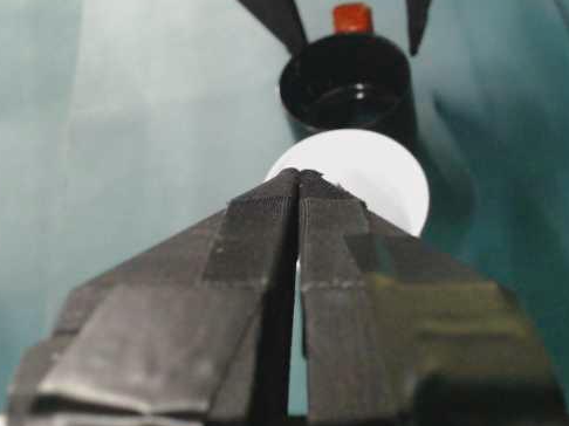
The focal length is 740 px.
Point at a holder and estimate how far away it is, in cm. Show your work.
Location: (343, 89)
Opposite edges: (282, 72), (412, 93)
Span in pixels = √((412 − 282)² + (93 − 72)²) = 132 px
Real span ≈ 7.1 cm
Depth = focal length × real span / span in pixels = 740 × 7.1 / 132 = 39.8 cm
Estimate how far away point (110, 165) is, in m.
0.468
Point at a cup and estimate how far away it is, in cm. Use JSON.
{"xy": [372, 177], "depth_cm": 36.9}
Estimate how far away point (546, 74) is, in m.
0.446
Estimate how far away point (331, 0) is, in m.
0.523
